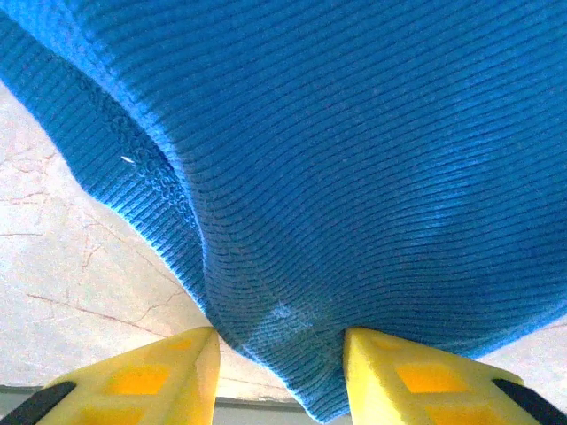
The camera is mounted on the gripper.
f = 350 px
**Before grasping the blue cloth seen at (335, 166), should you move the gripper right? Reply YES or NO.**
YES

